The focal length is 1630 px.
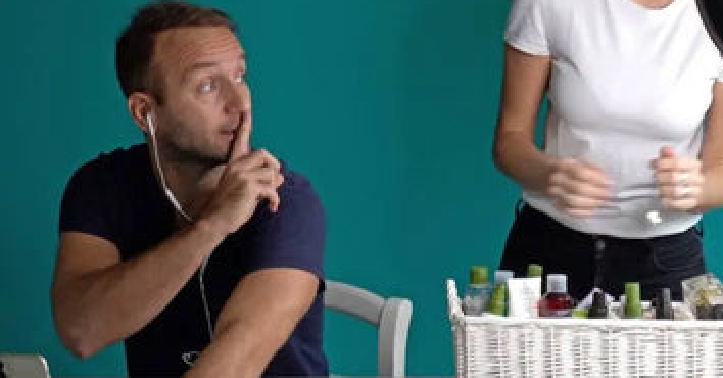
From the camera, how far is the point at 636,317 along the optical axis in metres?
2.04

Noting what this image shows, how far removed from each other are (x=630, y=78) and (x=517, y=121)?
199mm

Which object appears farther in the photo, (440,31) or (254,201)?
(440,31)

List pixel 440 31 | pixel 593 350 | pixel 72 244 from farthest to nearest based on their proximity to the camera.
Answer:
pixel 440 31, pixel 72 244, pixel 593 350

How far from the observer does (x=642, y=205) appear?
265cm

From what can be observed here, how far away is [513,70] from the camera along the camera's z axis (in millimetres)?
2724

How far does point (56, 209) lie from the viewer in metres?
3.43

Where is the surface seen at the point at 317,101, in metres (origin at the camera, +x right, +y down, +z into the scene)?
(-0.09, -0.18, 3.39)

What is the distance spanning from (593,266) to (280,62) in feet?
3.22

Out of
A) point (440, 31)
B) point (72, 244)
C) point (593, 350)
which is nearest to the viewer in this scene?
point (593, 350)

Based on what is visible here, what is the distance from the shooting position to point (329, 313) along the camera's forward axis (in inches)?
135

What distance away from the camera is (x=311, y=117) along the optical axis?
3390mm

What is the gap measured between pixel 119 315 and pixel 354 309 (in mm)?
467

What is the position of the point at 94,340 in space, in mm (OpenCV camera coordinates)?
(-382, 217, 2350)

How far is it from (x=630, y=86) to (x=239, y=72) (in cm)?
64

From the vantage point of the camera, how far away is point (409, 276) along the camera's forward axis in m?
3.42

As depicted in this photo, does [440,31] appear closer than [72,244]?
No

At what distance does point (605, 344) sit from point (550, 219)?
26.7 inches

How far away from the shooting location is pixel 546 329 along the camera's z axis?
80.1 inches

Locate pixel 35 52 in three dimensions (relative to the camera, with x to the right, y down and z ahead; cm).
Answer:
(-67, -28, 338)

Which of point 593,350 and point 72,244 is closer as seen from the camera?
point 593,350

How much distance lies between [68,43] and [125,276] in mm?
1169

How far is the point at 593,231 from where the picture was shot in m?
2.66
